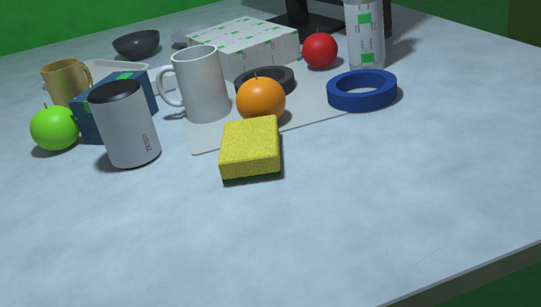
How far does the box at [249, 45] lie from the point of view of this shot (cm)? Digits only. 87.7
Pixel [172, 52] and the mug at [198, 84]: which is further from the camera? pixel [172, 52]
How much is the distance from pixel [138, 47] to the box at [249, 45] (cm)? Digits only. 33.7
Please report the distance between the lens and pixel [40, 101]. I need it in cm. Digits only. 99.2
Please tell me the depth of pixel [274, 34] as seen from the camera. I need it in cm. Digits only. 90.8
